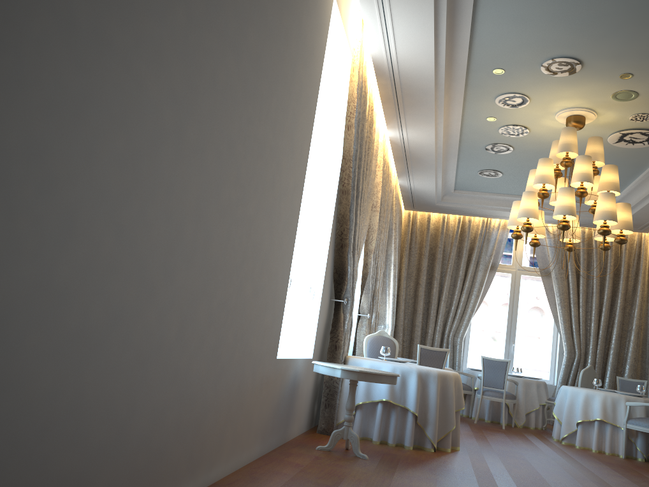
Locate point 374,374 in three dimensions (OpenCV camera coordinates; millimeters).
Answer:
(440, 1150, 4963)

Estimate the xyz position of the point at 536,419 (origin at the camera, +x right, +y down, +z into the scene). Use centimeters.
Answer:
(375, 311, 999)

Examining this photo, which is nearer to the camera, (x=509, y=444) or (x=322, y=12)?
(x=322, y=12)

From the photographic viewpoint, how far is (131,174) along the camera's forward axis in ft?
7.40

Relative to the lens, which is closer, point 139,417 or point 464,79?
point 139,417

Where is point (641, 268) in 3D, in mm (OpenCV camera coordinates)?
(6386, 494, 11376)

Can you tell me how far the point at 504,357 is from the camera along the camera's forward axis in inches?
470

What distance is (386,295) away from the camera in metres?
11.0

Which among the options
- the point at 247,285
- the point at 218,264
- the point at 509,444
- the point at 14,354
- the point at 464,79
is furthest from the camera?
the point at 509,444

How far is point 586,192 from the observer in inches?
263

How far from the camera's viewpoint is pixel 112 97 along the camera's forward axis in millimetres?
2082

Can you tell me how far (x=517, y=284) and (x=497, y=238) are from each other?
1.11m

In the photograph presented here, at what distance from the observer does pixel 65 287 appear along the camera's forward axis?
6.36 feet

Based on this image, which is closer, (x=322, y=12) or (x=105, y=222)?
(x=105, y=222)

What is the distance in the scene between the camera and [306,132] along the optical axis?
4.73m

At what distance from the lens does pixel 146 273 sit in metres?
2.46

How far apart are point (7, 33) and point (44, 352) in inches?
39.1

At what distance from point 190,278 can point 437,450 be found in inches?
164

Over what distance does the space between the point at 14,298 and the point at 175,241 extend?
3.30 feet

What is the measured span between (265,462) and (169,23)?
126 inches

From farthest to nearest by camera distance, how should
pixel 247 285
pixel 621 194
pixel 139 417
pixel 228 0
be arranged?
pixel 621 194, pixel 247 285, pixel 228 0, pixel 139 417

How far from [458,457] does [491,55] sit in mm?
4327

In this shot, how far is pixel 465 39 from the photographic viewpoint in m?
5.93
